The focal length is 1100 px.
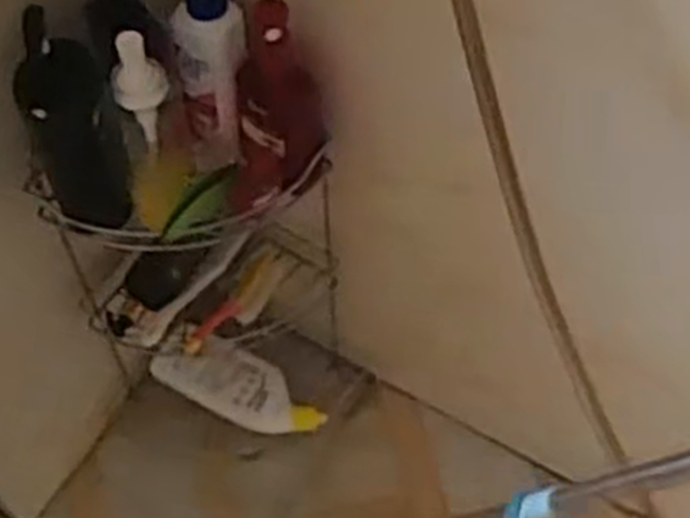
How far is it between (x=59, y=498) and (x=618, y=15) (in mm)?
943

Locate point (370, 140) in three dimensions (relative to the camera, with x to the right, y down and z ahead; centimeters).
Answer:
(2.4, -11.4, 106.3)

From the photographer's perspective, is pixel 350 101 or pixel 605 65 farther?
pixel 350 101

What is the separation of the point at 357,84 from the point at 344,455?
22.84 inches

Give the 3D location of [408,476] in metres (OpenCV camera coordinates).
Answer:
(0.082, 0.279, 1.417)

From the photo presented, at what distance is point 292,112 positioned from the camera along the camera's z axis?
100.5cm

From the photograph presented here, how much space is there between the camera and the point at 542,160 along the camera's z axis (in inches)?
34.89

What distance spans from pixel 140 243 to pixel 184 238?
0.042 metres

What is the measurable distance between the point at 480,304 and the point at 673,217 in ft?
1.046

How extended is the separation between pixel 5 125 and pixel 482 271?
0.505 meters

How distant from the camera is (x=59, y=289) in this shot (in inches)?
50.49

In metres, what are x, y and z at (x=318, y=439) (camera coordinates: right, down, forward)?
(-0.034, 0.230, 1.403)

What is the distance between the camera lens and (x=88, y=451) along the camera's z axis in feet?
4.547

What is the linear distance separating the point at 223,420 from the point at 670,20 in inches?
33.34

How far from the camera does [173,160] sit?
99.4 cm

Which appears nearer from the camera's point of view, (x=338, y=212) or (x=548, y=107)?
(x=548, y=107)

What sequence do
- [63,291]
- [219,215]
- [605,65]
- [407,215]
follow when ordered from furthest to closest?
[63,291] → [407,215] → [219,215] → [605,65]

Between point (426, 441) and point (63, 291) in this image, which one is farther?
point (426, 441)

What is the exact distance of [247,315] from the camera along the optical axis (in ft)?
4.034

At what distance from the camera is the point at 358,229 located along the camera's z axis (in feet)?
3.920

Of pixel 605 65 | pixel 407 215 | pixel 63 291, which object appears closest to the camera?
pixel 605 65

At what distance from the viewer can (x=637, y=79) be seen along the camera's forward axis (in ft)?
2.613

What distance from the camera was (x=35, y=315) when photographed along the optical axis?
4.223 ft
